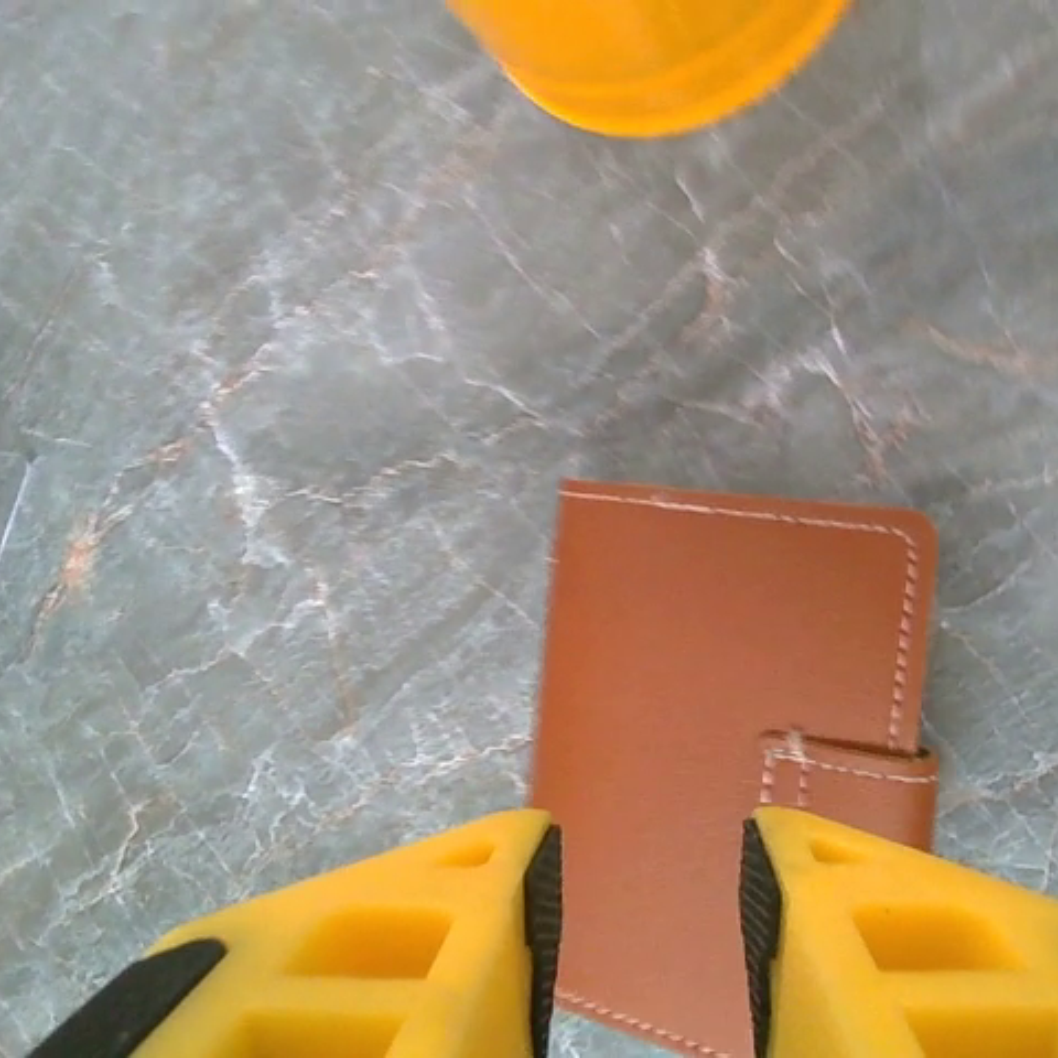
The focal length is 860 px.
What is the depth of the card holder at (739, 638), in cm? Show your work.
Real span: about 7.7 cm
Edge pixels: (536, 757), (935, 794)
Span in pixels = sqrt((935 - 536)^2 + (794 - 757)^2) = 401 px
Depth = focal length * real span / span in pixels = 860 * 7.7 / 401 = 16.5 cm
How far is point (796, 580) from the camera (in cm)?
15.1
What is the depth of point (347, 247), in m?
0.214
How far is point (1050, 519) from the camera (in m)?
0.161
